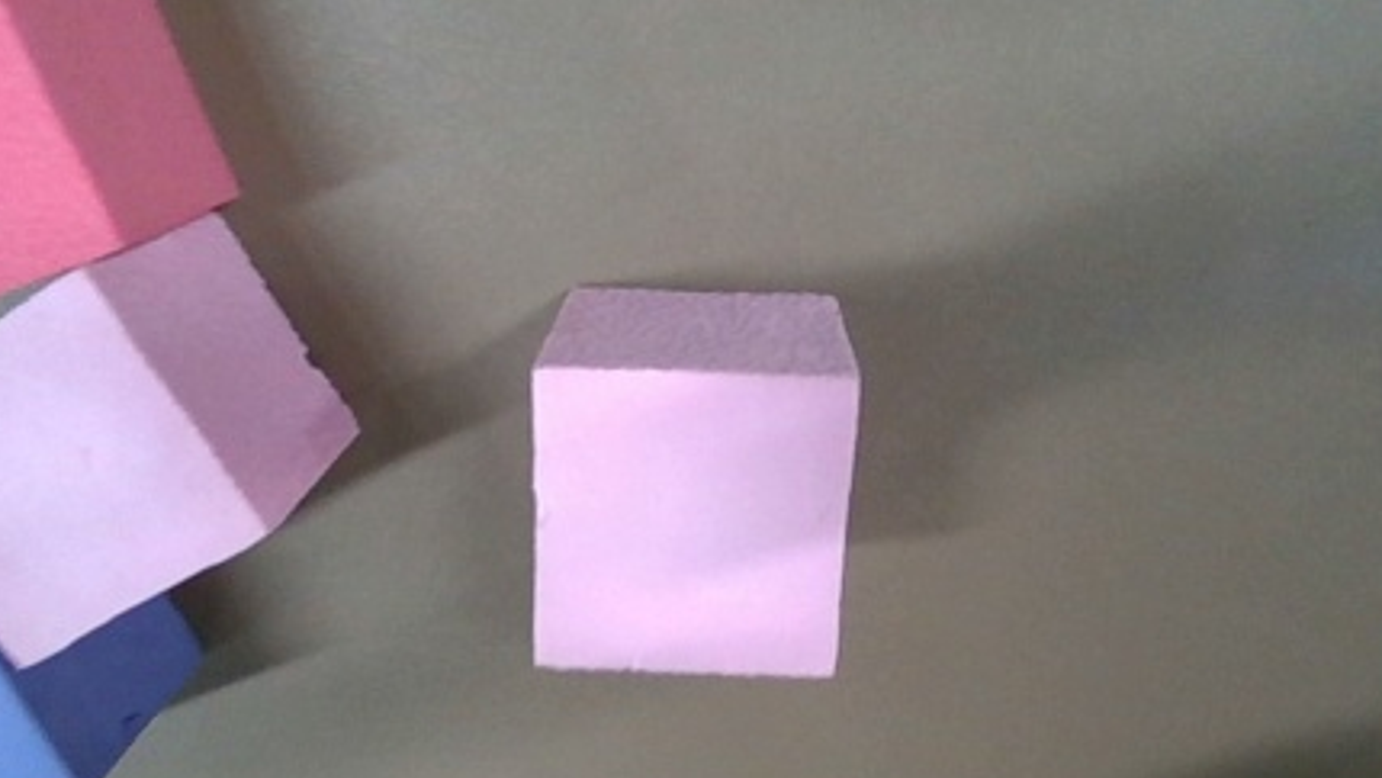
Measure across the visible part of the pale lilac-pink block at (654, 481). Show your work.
True size ≈ 5.9 cm
Edges: (535, 479), (850, 486)
Size in the image = √((850 - 535)² + (486 - 479)²) = 315 px
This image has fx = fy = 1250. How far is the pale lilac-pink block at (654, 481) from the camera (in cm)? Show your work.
Depth = focal length × true size / size in the image = 1250 × 5.9 / 315 = 23.4 cm
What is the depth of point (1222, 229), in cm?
27.1
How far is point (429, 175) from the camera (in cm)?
27.3
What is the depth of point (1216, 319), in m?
0.278
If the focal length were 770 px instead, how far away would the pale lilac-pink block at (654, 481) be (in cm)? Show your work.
Depth = focal length × true size / size in the image = 770 × 5.9 / 315 = 14.4 cm
